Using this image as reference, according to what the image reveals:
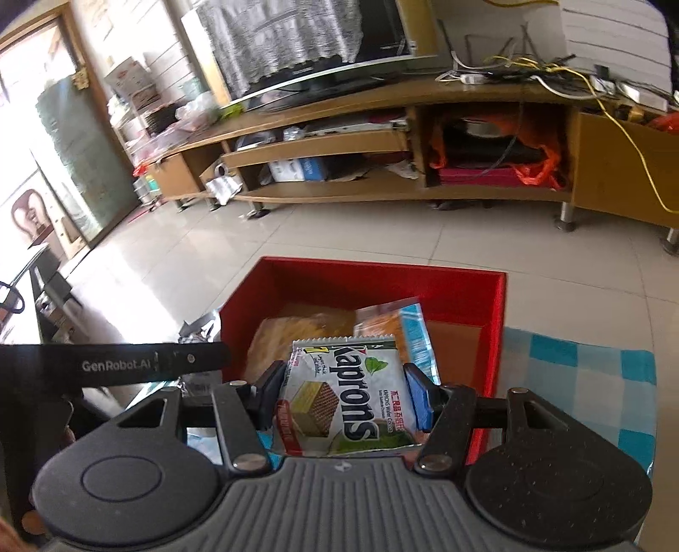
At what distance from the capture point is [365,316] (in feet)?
1.081

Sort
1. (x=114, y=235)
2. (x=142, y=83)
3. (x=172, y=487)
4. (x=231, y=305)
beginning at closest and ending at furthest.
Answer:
(x=172, y=487), (x=231, y=305), (x=142, y=83), (x=114, y=235)

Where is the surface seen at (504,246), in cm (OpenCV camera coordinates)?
(42.7, -12.9, 74.9)

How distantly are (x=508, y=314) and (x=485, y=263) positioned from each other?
0.167m

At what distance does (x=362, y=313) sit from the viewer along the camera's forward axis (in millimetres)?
336

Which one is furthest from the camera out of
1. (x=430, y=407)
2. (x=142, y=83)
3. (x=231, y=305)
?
(x=142, y=83)

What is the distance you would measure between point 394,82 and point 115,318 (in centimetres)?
140.3

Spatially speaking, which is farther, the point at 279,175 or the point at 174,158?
the point at 174,158

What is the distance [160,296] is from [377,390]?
3.965 feet

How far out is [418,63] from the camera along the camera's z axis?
860mm

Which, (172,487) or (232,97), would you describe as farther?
(232,97)

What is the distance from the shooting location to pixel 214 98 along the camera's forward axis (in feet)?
3.846

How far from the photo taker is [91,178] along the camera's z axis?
6.326 feet

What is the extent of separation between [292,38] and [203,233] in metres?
0.921

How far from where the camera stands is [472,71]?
0.607 metres

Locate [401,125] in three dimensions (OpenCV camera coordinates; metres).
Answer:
(0.144, -0.412, 0.682)

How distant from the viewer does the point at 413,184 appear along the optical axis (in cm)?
85.0

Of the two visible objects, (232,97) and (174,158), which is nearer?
(232,97)

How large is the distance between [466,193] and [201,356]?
2.567 ft

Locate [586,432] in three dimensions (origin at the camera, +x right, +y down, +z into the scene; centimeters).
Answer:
(6.0, 3.4, 5.5)

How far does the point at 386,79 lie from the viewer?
0.826 m

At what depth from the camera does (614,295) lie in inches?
21.15

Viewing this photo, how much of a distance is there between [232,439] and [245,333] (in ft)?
1.019
